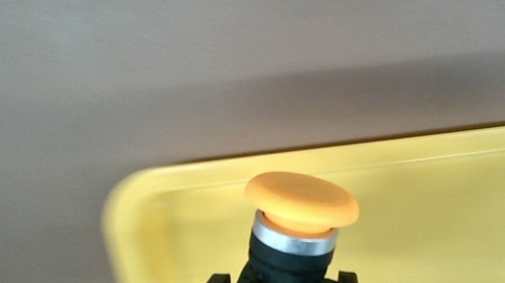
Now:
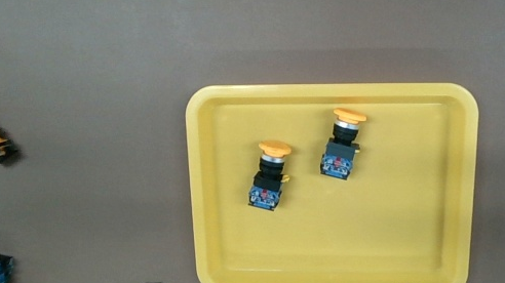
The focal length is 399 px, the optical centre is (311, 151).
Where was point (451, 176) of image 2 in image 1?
out of view
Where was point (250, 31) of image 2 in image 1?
[218, 45]
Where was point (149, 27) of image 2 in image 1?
[1, 53]
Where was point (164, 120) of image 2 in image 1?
[69, 230]
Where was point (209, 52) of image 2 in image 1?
[139, 95]
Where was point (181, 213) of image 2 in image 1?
out of view
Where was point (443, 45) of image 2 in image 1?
out of view
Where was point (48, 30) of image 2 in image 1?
out of view
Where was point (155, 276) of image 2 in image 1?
out of view
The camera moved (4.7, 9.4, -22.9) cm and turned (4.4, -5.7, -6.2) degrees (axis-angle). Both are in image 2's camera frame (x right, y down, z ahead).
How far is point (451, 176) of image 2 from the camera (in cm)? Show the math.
In image 1: out of view, so can't triangulate
Depth ≈ 47.4 cm
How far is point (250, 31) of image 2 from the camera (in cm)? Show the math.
In image 1: (218, 45)
Lens distortion: small
With the camera's turn undone = (218, 45) rotated by (-4.4, 5.7, 6.2) degrees = (270, 72)
Parallax in y = 72 − 31 = 41 px
Pixels from centre = 72 − 151 = -79 px
Depth = (focal length × move down − pixels from centre × move ahead) ÷ parallax = (399 × 9.4 − (-79) × (-22.9)) ÷ 41 = (3750.6 − 1809.1) ÷ 41 = 1941.5 ÷ 41 = 47.4 cm
